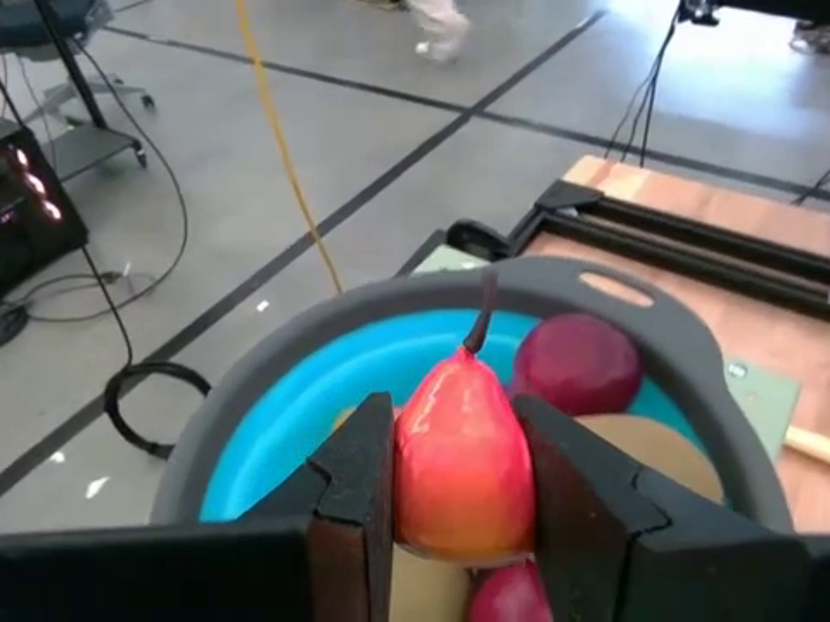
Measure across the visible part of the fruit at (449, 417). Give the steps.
Actual size: about 2.0 cm
Edges: (398, 417), (514, 417)
Size in pixels = 514 - 398 = 116 px
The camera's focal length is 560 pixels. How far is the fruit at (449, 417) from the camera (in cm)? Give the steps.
Depth = focal length * actual size / size in pixels = 560 * 2.0 / 116 = 9.7 cm
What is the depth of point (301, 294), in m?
1.90
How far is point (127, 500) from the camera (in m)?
1.40
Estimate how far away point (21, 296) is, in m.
2.04
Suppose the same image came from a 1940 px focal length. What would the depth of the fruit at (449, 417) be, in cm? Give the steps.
Depth = focal length * actual size / size in pixels = 1940 * 2.0 / 116 = 33.4 cm
